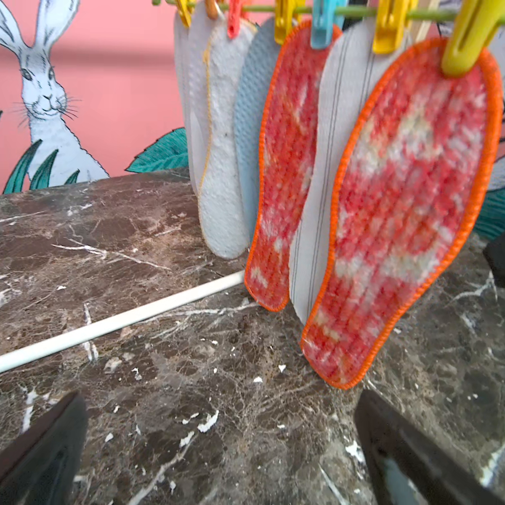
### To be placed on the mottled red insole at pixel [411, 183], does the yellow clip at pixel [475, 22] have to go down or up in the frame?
Down.

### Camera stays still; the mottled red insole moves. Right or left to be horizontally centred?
Left.

